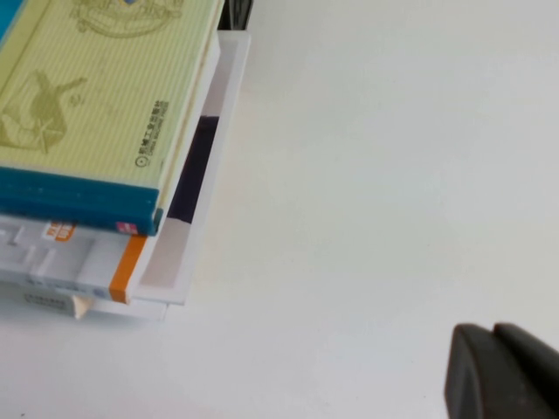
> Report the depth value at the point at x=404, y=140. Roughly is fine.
About 41 centimeters.
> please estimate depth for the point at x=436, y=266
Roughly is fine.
About 36 centimeters.
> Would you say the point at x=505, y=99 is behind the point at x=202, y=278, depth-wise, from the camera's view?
Yes.
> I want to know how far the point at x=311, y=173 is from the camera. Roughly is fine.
About 39 centimeters.
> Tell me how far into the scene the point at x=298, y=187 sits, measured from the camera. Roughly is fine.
About 39 centimeters.
